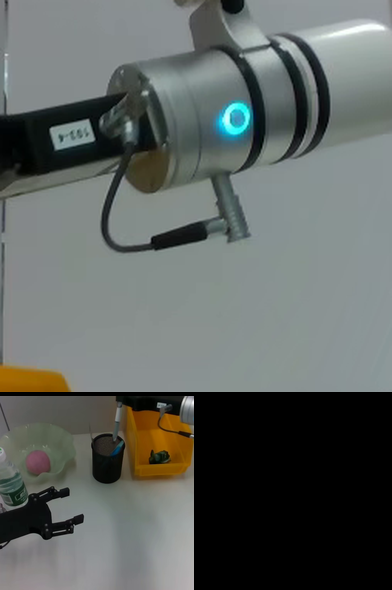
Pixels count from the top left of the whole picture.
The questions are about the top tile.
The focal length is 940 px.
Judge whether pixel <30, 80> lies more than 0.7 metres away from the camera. yes
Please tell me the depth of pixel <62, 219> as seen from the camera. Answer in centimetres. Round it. 85 centimetres.
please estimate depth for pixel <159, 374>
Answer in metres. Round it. 0.84 metres or so.
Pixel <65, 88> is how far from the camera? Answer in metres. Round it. Its depth is about 0.84 metres.
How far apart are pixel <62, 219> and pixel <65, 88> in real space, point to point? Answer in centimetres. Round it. I'd say 12 centimetres.
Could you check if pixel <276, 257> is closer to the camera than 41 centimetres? no
